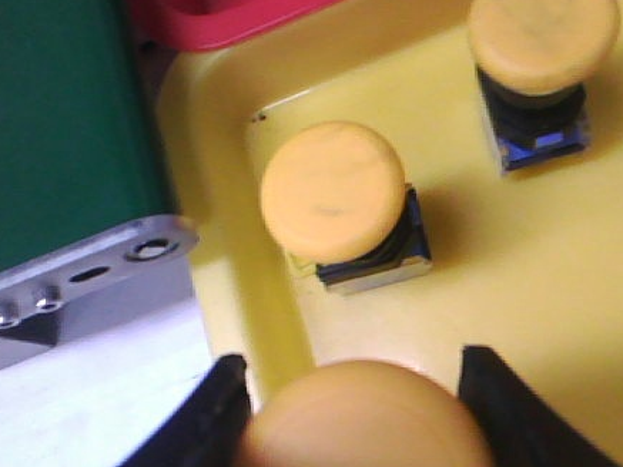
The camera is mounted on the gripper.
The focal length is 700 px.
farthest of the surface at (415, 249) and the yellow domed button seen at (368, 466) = the surface at (415, 249)
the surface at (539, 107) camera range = 20.0 centimetres
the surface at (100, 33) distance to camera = 21.8 centimetres
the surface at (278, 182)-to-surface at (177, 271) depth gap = 8.5 centimetres
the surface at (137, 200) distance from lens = 19.9 centimetres
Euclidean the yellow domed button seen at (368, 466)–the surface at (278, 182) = 10.3 centimetres
